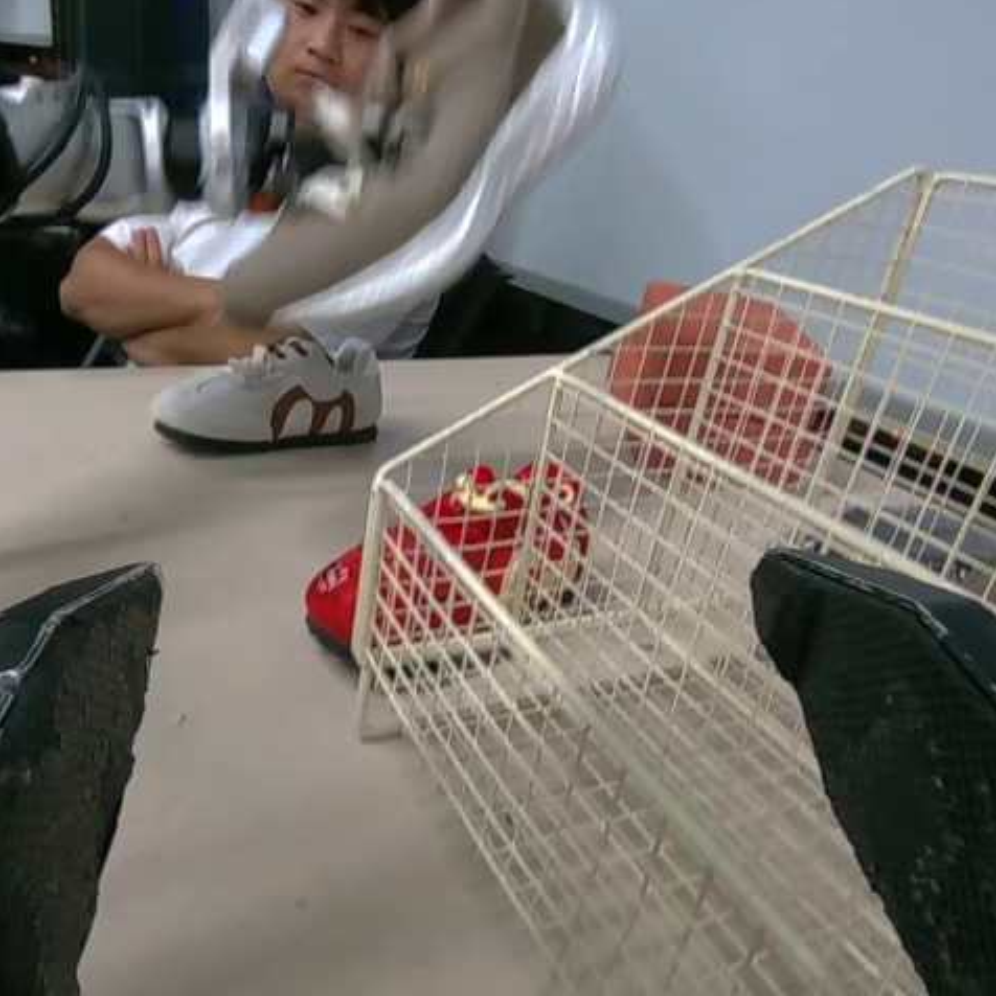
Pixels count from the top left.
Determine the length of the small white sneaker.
Looks like 0.150 m.
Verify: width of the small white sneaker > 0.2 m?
no
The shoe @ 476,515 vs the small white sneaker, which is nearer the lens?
The nearer one is the shoe.
